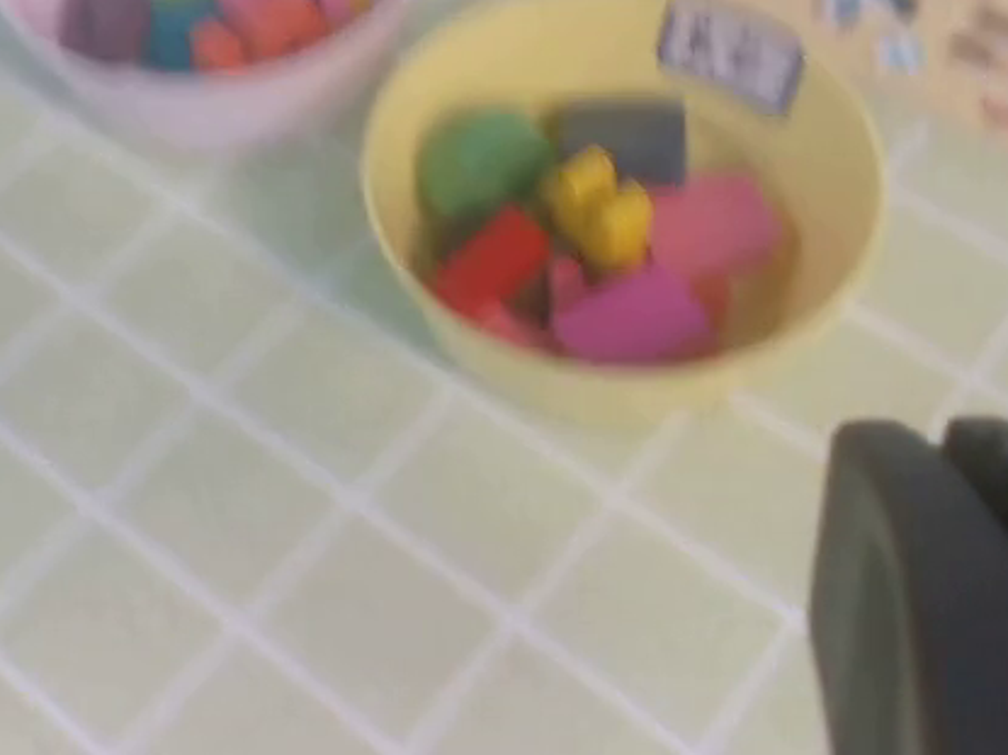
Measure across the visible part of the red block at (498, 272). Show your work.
True size ≈ 1.7 cm
Edge pixels: (470, 241), (516, 292)
Size in pixels = √((516 - 470)² + (292 - 241)²) = 69 px
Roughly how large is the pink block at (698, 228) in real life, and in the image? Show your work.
True size ≈ 3.3 cm
Edge pixels: (651, 242), (773, 208)
Size in pixels = √((773 - 651)² + (242 - 208)²) = 127 px
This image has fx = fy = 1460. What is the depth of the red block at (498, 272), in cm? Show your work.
Distance from the camera = focal length · true size / size in pixels = 1460 · 1.7 / 69 = 36.0 cm
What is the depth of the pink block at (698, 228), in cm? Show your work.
Distance from the camera = focal length · true size / size in pixels = 1460 · 3.3 / 127 = 37.9 cm
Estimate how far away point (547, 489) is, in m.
0.347
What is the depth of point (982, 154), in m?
0.393
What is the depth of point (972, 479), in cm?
10.1
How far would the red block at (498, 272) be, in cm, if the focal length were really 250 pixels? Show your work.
Distance from the camera = focal length · true size / size in pixels = 250 · 1.7 / 69 = 6.2 cm
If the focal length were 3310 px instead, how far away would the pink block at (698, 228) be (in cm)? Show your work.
Distance from the camera = focal length · true size / size in pixels = 3310 · 3.3 / 127 = 86.0 cm
